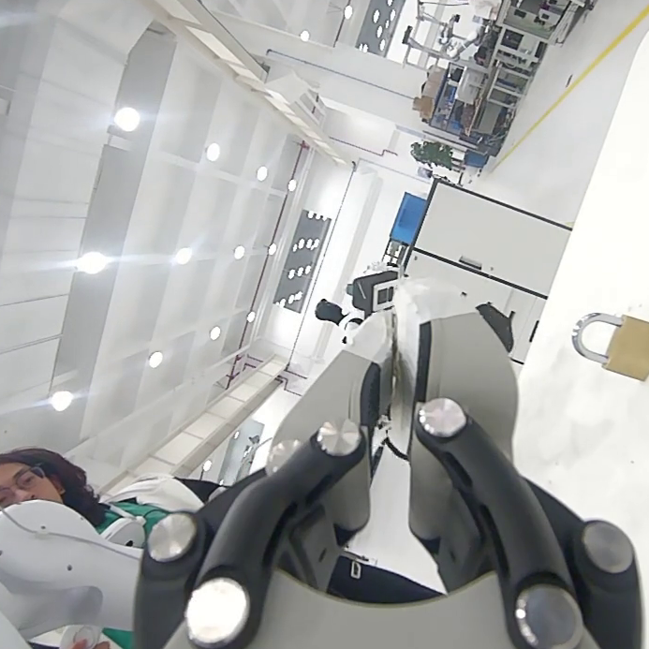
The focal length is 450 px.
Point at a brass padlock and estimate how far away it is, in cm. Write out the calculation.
Pixel: (635, 344)
Endpoints: (606, 369), (624, 317)
Size in pixels = √((624 − 606)² + (369 − 317)²) = 55 px
Actual size ≈ 4.3 cm
Depth = focal length × actual size / size in pixels = 450 × 4.3 / 55 = 35.2 cm
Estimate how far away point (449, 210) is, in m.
2.417
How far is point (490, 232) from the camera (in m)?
2.434
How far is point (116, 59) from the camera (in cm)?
332.6
